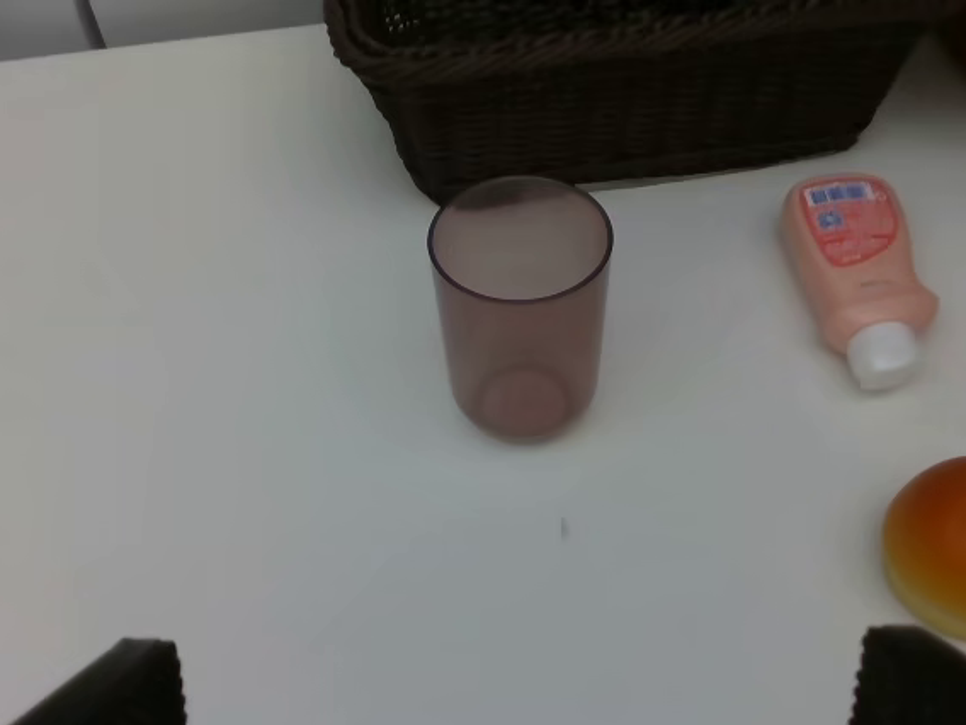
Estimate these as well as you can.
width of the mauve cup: 6.1 centimetres.
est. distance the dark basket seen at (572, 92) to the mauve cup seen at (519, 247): 10.1 centimetres.
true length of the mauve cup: 10.5 centimetres.
